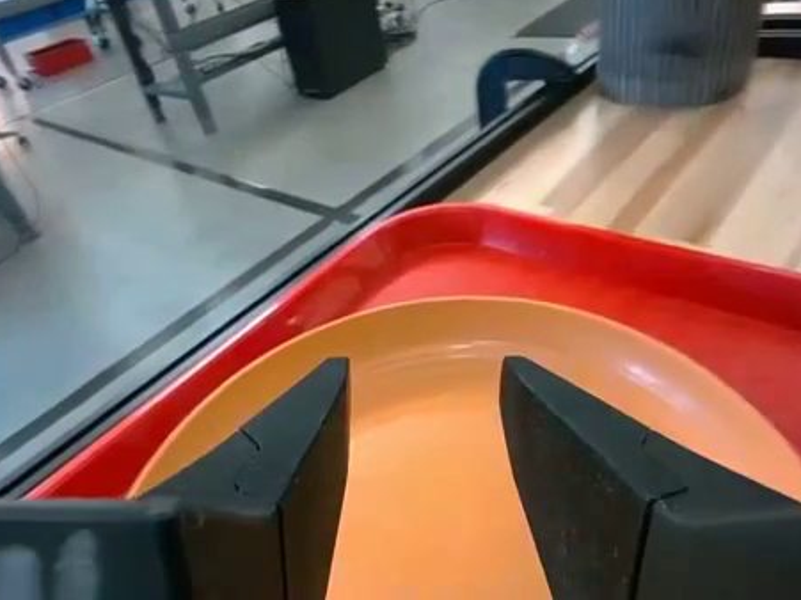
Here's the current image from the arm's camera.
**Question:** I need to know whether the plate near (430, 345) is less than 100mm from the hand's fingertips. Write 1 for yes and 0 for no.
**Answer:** 0

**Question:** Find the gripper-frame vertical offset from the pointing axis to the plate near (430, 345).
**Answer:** 73mm down

